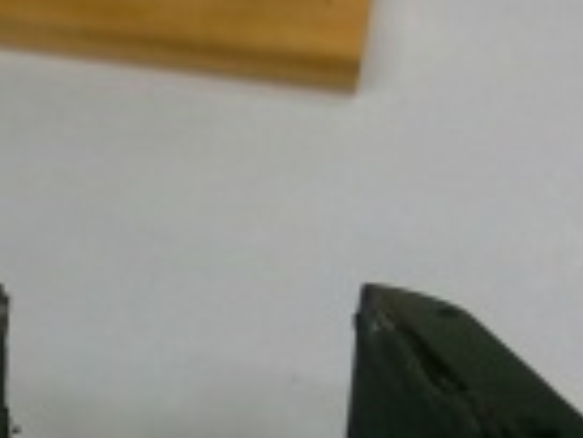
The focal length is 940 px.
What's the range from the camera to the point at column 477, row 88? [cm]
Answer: 20.1cm
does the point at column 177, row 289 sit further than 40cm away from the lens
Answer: no
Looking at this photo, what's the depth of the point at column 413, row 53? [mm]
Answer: 207mm
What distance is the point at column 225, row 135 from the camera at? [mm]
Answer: 187mm
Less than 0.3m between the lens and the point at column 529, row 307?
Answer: yes
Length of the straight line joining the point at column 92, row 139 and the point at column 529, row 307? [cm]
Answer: 8.6cm
